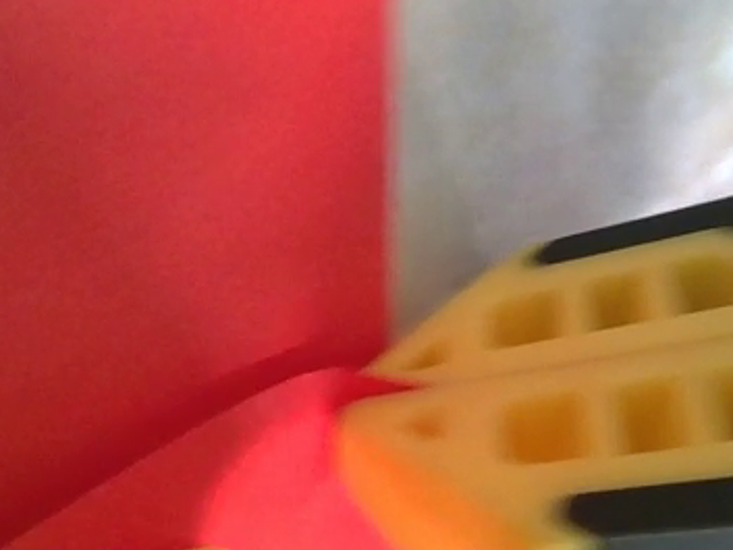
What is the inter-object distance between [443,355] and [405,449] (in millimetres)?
18

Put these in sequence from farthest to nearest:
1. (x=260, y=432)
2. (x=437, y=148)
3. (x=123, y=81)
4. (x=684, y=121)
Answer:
1. (x=684, y=121)
2. (x=437, y=148)
3. (x=260, y=432)
4. (x=123, y=81)

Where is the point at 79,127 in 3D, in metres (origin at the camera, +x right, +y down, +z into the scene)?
(-0.028, -0.014, 0.078)

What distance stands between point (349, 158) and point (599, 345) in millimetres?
39

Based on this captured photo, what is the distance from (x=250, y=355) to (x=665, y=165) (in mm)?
126

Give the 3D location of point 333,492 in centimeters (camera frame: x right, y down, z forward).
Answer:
(-0.5, 3.0, 11.2)

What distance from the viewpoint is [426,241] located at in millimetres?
125

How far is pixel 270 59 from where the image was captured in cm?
9.4

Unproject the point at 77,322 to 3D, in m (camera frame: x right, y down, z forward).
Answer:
(-0.029, 0.005, 0.082)

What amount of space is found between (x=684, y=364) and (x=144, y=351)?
6.0 cm

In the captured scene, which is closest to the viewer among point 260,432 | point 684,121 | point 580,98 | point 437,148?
point 260,432

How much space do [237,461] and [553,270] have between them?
50mm

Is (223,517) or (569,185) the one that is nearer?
(223,517)

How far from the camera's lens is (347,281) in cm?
11.3

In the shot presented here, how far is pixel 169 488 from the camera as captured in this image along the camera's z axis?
0.093m

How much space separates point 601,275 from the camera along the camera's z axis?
0.109 metres

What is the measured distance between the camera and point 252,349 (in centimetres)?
10.1

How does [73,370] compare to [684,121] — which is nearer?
[73,370]

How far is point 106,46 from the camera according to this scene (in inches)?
3.08

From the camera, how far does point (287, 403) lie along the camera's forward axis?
10.3 centimetres

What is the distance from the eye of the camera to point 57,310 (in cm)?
8.0

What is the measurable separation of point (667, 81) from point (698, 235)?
85 millimetres

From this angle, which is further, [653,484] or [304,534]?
[304,534]
